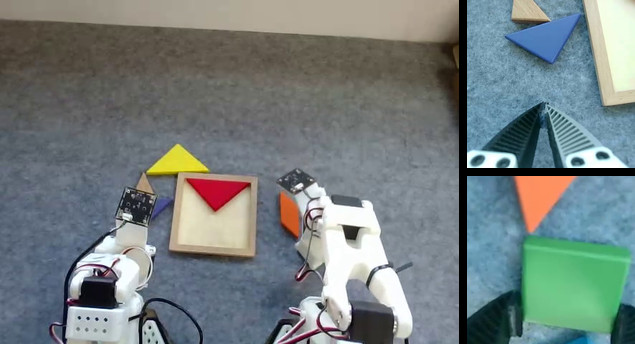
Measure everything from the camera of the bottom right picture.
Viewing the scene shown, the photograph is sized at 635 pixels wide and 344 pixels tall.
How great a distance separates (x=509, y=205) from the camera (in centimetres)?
10.8

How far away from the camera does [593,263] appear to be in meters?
0.109

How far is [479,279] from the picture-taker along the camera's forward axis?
131 mm

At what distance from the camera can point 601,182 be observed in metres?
0.096

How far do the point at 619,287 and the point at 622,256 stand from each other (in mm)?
13

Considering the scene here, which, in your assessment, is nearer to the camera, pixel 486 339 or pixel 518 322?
pixel 486 339

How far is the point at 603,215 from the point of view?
103 mm

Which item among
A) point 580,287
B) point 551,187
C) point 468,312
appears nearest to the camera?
point 551,187

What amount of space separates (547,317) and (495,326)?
0.032m

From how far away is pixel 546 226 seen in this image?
10.9cm

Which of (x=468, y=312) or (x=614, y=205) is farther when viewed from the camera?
(x=468, y=312)

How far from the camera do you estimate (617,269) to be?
0.109m

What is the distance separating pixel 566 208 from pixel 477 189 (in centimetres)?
3.3

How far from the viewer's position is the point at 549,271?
11.4 cm

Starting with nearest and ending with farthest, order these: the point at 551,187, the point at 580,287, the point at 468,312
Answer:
the point at 551,187 < the point at 580,287 < the point at 468,312

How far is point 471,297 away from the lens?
0.138 meters

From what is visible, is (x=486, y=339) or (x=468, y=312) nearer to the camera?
(x=486, y=339)

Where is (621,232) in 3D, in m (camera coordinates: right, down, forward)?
(0.025, -0.010, 0.106)

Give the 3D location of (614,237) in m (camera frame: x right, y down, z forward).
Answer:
(0.023, -0.008, 0.108)

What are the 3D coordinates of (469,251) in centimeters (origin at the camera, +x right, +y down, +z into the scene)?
(-3.4, -0.4, 12.2)

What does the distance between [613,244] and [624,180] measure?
25 millimetres
